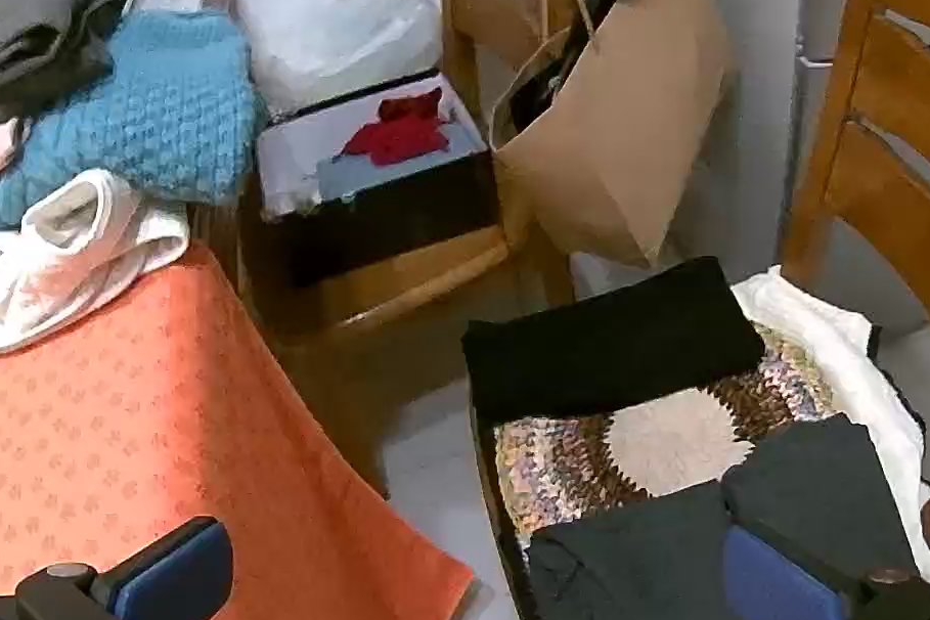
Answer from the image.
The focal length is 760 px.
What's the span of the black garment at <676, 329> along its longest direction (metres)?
0.316 m

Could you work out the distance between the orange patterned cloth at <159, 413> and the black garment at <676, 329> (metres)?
0.572 m

